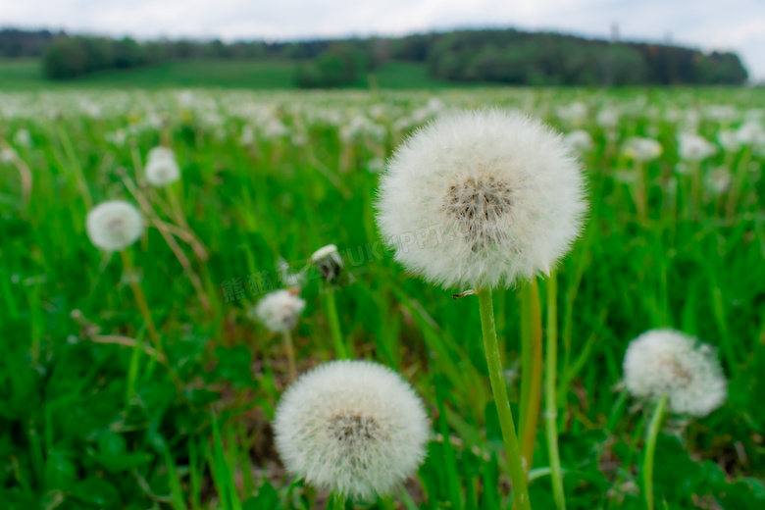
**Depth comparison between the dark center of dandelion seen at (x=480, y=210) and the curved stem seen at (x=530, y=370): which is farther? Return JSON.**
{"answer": "curved stem"}

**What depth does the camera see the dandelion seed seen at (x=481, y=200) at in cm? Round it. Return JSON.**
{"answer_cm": 14}

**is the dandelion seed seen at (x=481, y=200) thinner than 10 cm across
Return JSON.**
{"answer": true}

